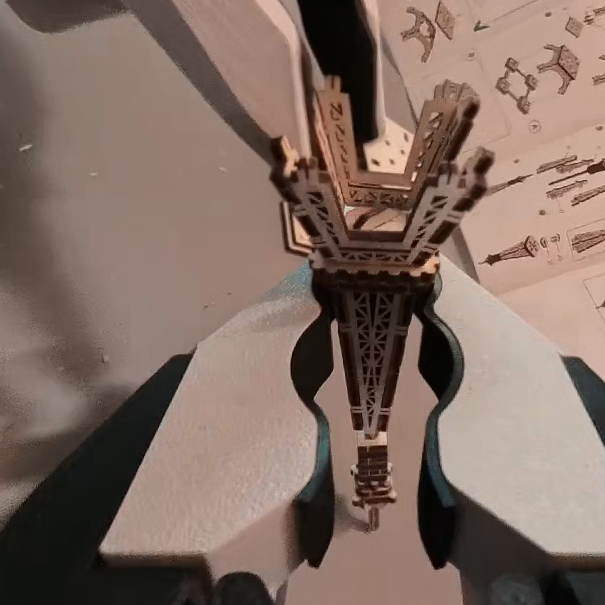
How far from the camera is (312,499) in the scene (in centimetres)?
7.1

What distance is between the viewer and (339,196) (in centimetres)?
10.0

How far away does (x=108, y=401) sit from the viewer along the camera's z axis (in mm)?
161

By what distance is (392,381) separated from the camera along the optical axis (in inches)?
5.02

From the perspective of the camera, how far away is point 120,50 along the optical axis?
0.712ft

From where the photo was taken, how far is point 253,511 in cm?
7.0

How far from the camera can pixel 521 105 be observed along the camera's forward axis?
327 mm

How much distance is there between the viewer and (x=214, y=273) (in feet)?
0.661

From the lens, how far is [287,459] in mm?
76

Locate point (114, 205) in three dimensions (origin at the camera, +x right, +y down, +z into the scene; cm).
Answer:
(-6.0, -3.2, 18.8)
